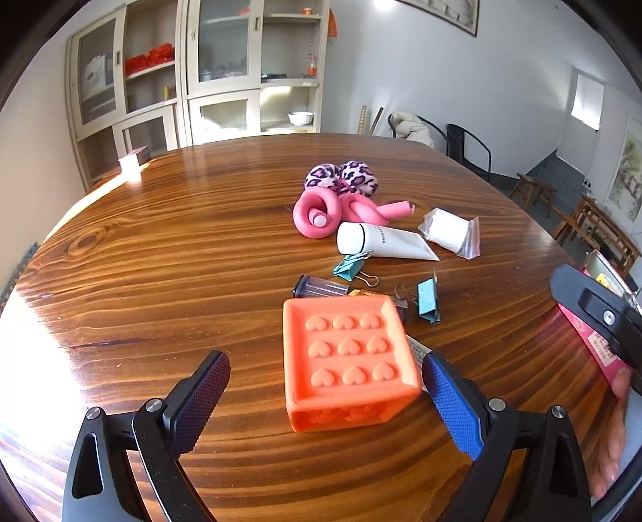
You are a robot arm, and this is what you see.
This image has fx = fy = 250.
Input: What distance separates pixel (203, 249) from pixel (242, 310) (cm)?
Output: 9.0 cm
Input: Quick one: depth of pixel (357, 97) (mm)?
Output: 1537 mm
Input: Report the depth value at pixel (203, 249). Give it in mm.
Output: 218 mm
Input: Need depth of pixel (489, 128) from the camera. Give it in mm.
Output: 1933 mm
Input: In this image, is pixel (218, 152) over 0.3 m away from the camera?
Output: Yes
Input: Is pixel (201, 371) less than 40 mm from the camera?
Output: No
